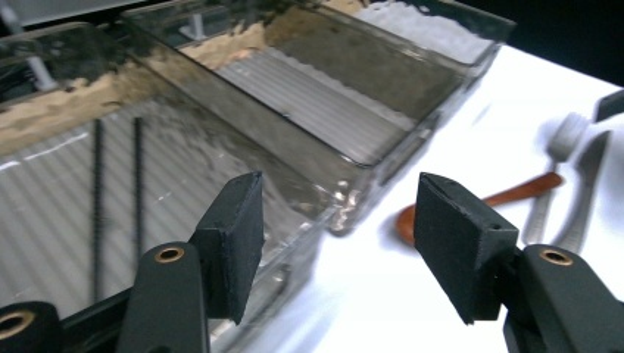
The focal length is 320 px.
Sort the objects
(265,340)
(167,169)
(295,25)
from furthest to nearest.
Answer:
(295,25), (167,169), (265,340)

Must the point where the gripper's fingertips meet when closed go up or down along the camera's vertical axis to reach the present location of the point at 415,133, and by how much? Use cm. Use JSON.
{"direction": "up", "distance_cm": 3.6}

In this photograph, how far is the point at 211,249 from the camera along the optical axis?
0.233ft

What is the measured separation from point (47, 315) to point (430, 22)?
47.6 cm

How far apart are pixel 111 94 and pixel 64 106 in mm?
38

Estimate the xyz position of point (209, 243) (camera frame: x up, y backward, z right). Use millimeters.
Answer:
(-15, -71, -23)

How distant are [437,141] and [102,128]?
318mm

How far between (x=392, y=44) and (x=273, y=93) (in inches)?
5.17

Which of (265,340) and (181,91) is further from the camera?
(181,91)

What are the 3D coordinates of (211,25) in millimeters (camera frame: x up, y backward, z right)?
(165, -348, -111)

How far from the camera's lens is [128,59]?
0.238 meters

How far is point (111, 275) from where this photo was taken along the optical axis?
7.76 inches

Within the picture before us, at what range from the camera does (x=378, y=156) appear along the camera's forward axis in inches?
11.73

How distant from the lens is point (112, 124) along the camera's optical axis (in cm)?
28.5

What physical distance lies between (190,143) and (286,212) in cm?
9.8

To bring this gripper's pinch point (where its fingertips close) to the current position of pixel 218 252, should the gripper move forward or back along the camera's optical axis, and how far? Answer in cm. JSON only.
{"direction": "back", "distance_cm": 4.2}

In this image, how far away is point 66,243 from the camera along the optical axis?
0.681 feet

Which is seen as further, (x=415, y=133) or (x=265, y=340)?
(x=415, y=133)

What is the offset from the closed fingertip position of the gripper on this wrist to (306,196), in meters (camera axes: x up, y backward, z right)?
(-0.003, -0.062, -0.013)

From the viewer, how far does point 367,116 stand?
1.099 feet

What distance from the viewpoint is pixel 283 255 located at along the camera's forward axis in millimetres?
142

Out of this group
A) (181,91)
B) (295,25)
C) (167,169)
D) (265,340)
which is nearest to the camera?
(265,340)

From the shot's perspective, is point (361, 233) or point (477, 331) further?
point (361, 233)

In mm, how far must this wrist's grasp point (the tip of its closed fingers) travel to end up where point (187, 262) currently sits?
61

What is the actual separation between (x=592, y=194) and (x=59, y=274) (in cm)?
42.9

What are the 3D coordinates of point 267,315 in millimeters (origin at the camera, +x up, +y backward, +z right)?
(-79, -182, -26)

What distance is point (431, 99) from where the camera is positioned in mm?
295
